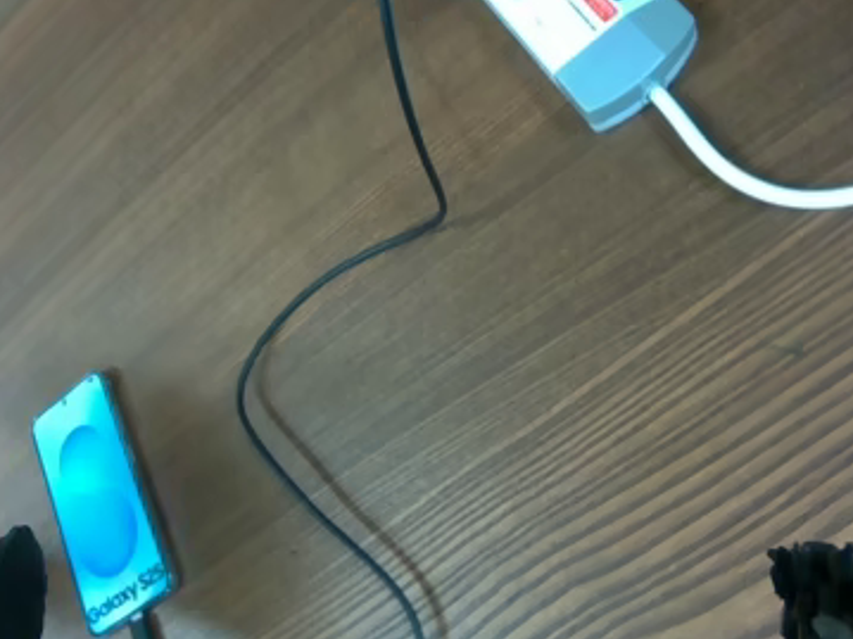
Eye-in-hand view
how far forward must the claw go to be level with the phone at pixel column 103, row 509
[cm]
~28.9 centimetres
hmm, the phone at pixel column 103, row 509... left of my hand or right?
left
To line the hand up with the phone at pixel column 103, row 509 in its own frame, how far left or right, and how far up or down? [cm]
left: 18.7 centimetres / down: 23.4 centimetres
